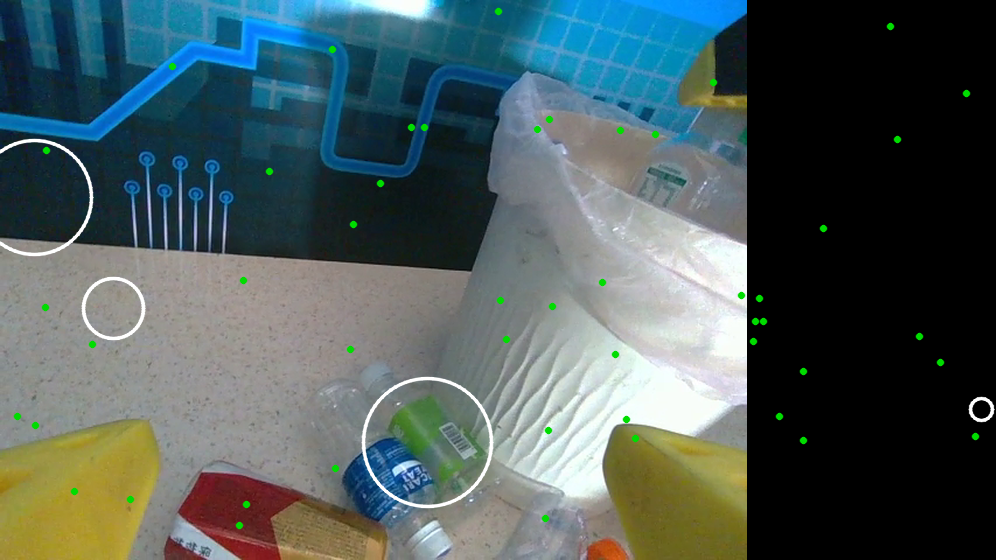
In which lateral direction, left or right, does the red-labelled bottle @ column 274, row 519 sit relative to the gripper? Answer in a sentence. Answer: To bring the tool in line with the red-labelled bottle @ column 274, row 519, nudge it left.
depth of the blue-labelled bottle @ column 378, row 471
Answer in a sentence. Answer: Relative to the camera, the blue-labelled bottle @ column 378, row 471 sits at a depth of 34.8 cm.
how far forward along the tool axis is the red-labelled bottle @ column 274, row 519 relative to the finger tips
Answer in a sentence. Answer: The approach-axis offset between the TCP and the red-labelled bottle @ column 274, row 519 is 12.4 cm.
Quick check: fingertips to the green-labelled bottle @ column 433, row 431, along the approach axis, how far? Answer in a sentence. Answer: Moving straight along its axis, the tool tip reaches the level of the green-labelled bottle @ column 433, row 431 after 22.4 cm.
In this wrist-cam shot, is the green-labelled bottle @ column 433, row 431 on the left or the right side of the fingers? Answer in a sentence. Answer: Measured against the claw, the green-labelled bottle @ column 433, row 431 lies right.
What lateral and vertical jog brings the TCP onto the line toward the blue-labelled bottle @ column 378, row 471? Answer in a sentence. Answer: For a straight-on approach to the blue-labelled bottle @ column 378, row 471, shift the end effector 0.0 cm to the left and 21.7 cm down.
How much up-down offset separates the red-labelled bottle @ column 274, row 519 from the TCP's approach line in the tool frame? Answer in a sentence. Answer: In the wrist view, the vertical jog that puts the tool tip in line with the red-labelled bottle @ column 274, row 519 is 20.3 cm down.
